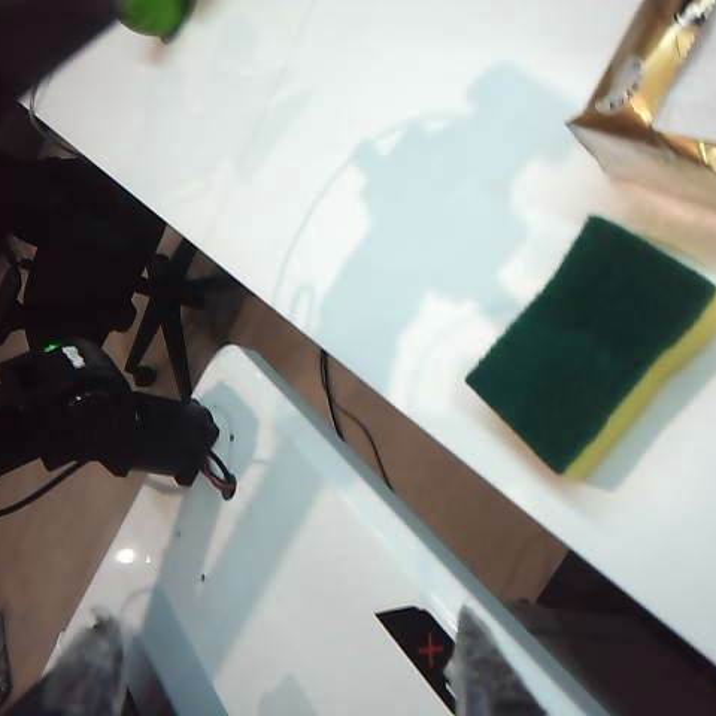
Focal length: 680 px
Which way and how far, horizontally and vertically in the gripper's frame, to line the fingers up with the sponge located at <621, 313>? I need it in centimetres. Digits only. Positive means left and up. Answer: (-12.0, -5.7)
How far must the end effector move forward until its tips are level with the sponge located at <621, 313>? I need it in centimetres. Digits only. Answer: 20.1
